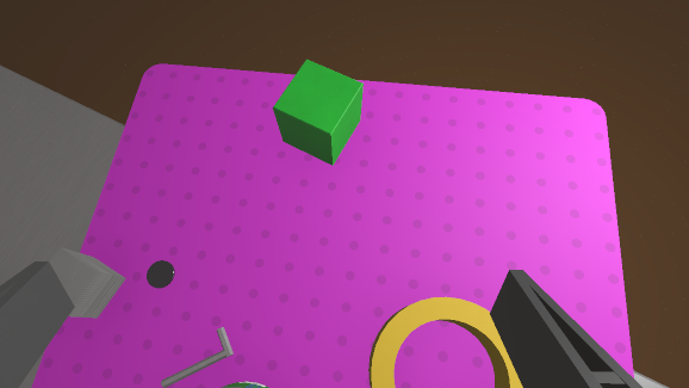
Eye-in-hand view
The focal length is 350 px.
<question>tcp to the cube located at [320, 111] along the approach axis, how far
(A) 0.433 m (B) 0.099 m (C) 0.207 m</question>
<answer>(C)</answer>
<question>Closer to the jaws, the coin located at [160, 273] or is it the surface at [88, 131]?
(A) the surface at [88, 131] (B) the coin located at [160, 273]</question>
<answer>(B)</answer>
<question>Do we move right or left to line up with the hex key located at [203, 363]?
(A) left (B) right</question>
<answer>(A)</answer>
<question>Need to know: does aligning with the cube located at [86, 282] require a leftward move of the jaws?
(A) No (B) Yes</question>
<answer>(B)</answer>
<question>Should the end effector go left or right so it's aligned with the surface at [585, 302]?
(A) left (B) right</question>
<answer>(B)</answer>
